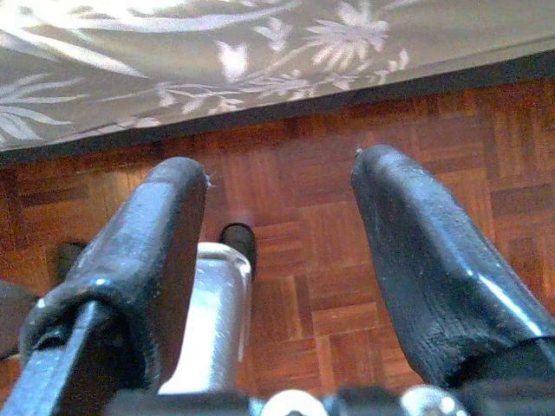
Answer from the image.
Please tell me the depth of the spot at (155, 364) as seen from the camera. Measure in m. Roughly is fine. -> It's 0.06 m away.
Distance from camera to the spot at (135, 46) minus distance to the spot at (168, 373): what is it? Measure in m. Roughly is fine. -> The spot at (135, 46) is 0.24 m farther back.
What's the distance from my viewpoint to the spot at (272, 124)? Measure in m. Roughly is fine. -> That's 0.66 m.
between the spot at (47, 169) and the spot at (375, 159) which is further from camera -> The farther one is the spot at (47, 169).
Depth estimate for the spot at (67, 198), please. Measure in m. Roughly is fine. -> Its depth is about 0.66 m.
How far from the spot at (168, 373) is the spot at (272, 124)? Measure in m. Roughly is fine. -> They're about 0.62 m apart.
